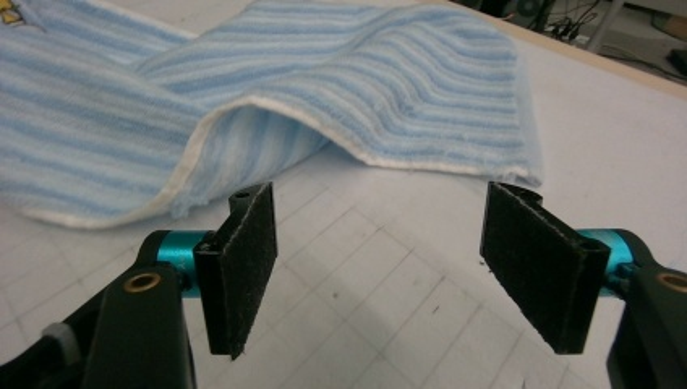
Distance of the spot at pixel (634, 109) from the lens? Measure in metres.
0.26 m

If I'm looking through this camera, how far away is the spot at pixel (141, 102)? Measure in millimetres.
232 mm

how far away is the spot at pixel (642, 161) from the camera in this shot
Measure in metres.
0.22 m

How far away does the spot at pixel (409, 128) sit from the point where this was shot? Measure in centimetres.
24 cm

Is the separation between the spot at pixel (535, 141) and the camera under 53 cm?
Yes

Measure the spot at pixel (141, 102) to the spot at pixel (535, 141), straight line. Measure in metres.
0.26 m

